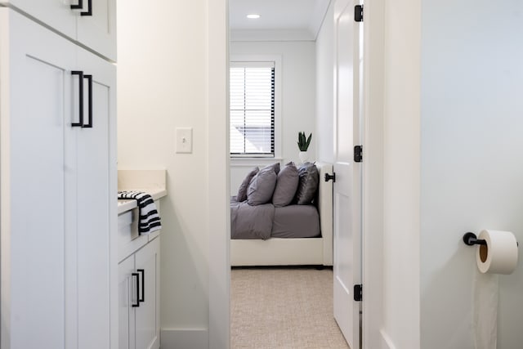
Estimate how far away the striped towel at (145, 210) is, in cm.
206.1
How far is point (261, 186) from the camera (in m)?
4.797
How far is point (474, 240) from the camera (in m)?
1.806
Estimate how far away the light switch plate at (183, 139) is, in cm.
252.5
